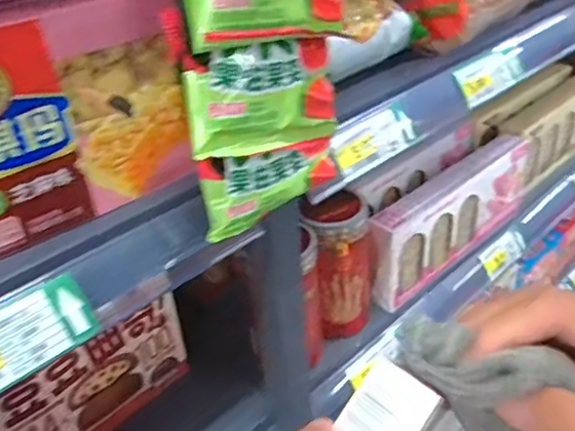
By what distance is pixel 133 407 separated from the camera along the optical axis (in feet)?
1.851

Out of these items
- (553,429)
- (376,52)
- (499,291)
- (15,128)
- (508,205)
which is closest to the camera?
(553,429)

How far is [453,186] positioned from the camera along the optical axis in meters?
0.663

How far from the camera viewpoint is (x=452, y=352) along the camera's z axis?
0.754 feet

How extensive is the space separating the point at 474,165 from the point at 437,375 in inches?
20.23

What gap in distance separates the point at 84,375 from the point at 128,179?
227 millimetres

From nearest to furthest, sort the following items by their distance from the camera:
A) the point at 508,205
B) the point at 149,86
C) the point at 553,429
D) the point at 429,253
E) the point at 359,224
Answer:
1. the point at 553,429
2. the point at 149,86
3. the point at 359,224
4. the point at 429,253
5. the point at 508,205

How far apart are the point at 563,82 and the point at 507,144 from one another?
1.008 ft

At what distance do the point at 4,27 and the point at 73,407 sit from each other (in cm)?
34.7

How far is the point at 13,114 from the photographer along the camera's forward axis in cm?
30.2

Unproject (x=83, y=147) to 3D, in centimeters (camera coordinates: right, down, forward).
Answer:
(-11.7, -3.9, 33.2)

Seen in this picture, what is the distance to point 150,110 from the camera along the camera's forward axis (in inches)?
13.67

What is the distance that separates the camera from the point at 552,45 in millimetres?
747

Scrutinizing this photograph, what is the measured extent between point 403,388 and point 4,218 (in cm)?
23.5

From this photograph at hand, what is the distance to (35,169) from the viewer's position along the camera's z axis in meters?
0.319

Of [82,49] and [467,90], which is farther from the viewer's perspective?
[467,90]

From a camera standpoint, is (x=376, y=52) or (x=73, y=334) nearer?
(x=73, y=334)

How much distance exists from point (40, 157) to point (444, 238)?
0.488 m

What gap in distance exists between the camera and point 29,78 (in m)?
0.298

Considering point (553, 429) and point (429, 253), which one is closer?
point (553, 429)

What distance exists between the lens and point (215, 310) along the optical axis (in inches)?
24.32

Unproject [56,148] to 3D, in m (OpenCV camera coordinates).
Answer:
(-0.129, -0.038, 0.322)

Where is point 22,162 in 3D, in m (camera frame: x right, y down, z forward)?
(-0.144, -0.029, 0.313)
